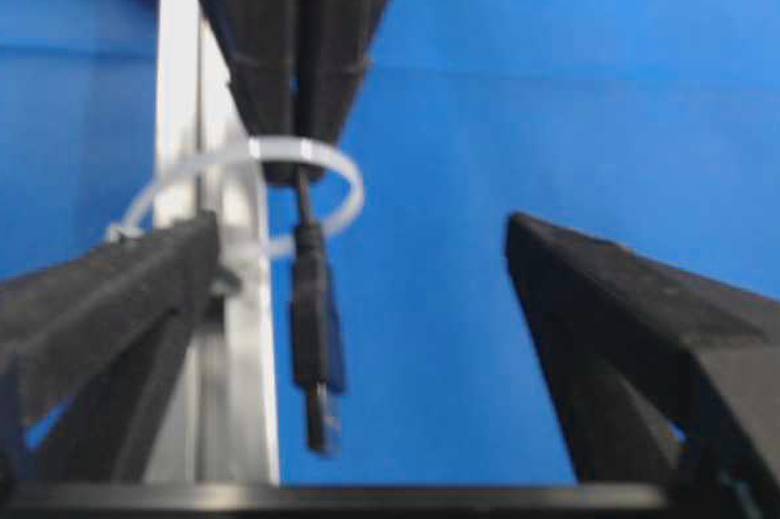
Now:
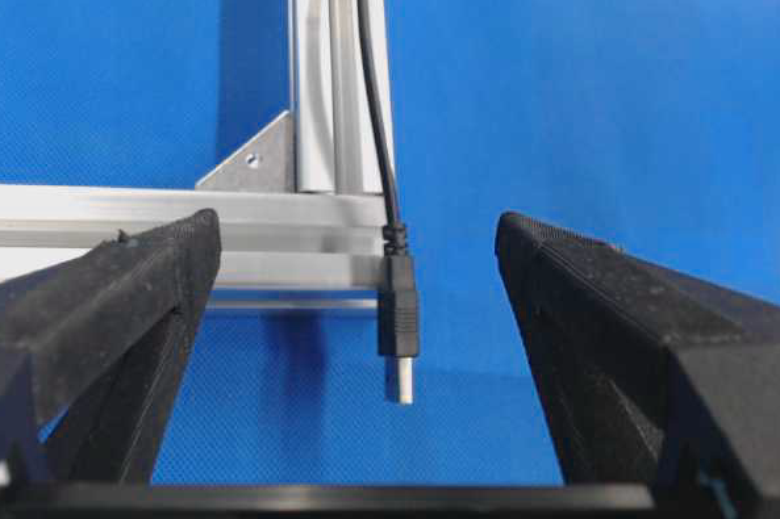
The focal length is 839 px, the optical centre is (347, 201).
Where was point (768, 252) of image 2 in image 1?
out of view
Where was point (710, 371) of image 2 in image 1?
on the gripper
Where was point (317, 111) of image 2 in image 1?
out of view
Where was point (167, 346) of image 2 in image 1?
on the gripper
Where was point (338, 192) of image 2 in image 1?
out of view
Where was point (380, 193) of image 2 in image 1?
out of view
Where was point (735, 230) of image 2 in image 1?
out of view
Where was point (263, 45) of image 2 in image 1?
out of view
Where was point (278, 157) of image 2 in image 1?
out of view
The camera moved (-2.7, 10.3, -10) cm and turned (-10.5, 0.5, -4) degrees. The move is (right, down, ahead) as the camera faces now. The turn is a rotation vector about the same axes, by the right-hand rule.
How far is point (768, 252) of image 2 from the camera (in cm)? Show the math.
Same point in image 1: out of view, so can't triangulate
Depth ≈ 30.1 cm
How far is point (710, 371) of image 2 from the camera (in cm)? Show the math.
Same point in image 1: it moves with the camera, so can't triangulate
Depth ≈ 7.7 cm
